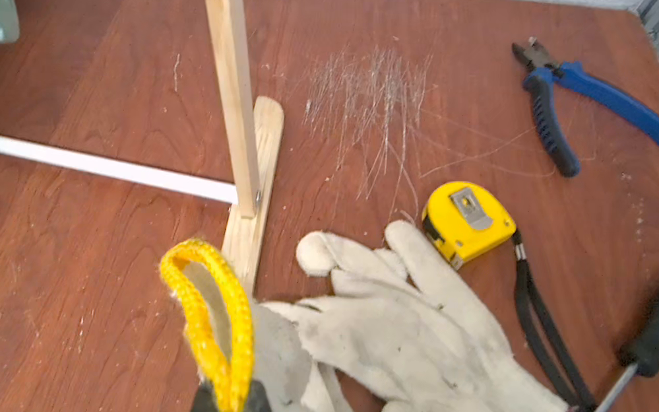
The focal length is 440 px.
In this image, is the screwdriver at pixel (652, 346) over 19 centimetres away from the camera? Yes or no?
Yes.
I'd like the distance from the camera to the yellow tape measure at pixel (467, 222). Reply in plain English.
Measured from the camera, the yellow tape measure at pixel (467, 222) is 37.0 centimetres away.
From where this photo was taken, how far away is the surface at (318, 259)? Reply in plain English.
The distance between the lens and the surface at (318, 259) is 34.9 centimetres.
